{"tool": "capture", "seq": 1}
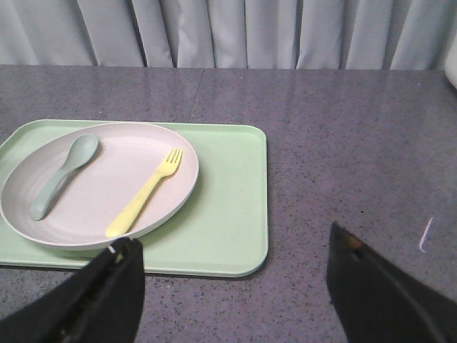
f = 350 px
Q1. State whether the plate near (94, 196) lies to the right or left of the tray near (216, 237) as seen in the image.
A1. left

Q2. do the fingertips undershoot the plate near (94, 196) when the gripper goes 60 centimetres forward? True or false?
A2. false

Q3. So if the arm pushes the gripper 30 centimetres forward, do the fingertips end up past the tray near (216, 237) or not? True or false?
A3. true

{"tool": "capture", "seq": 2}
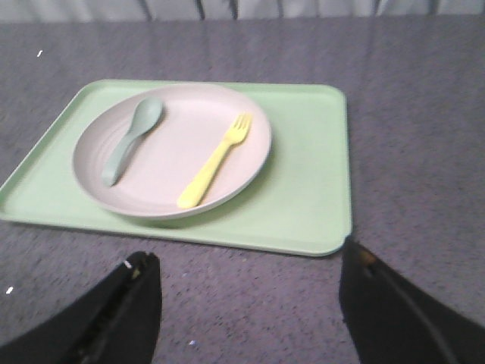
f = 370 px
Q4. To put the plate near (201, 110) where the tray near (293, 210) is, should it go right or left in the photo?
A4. right

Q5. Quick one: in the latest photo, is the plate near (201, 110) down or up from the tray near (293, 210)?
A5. up

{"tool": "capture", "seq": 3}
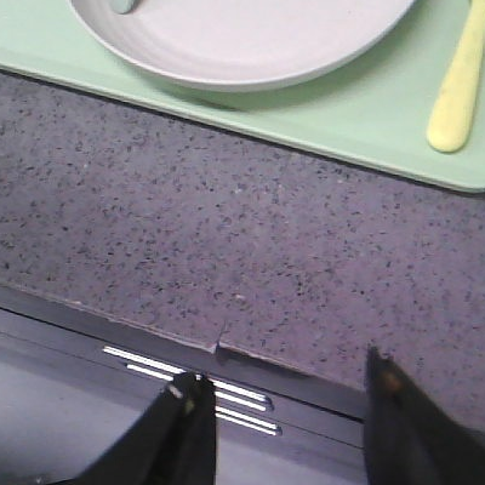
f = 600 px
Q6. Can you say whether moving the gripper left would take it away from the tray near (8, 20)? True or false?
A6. false

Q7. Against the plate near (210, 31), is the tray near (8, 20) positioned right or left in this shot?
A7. left

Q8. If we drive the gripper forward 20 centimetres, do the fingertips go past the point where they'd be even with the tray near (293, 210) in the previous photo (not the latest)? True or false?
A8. false

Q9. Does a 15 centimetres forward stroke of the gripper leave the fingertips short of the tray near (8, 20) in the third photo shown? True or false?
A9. true

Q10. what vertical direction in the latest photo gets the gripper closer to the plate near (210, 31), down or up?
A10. up

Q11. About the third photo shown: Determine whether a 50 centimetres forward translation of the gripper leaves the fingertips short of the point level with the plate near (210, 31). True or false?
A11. false

